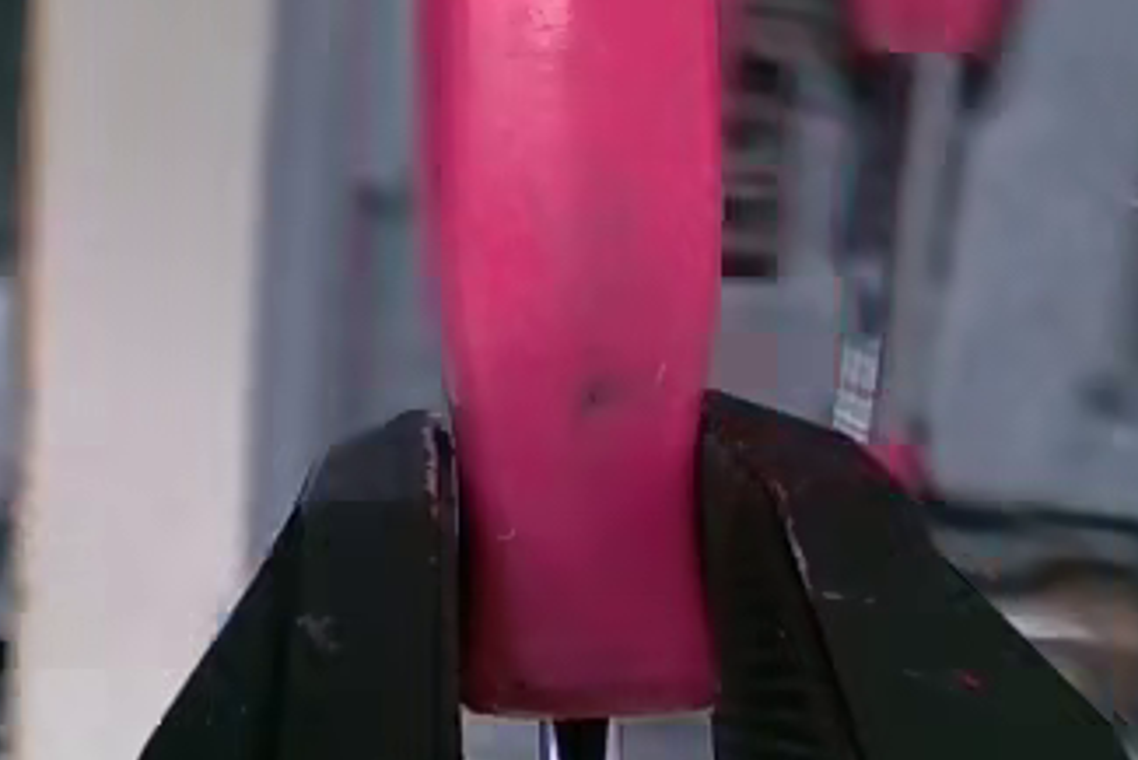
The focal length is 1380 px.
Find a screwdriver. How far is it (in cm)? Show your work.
Location: (565, 124)
Edges: (442, 334), (712, 327)
Size in the image = sqrt((712 - 442)^2 + (334 - 327)^2) = 270 px
Real size: about 1.7 cm
Distance from the camera = focal length * real size / size in the image = 1380 * 1.7 / 270 = 8.7 cm
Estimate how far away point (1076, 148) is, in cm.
15.1
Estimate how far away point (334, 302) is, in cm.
16.6
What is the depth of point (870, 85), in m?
0.155
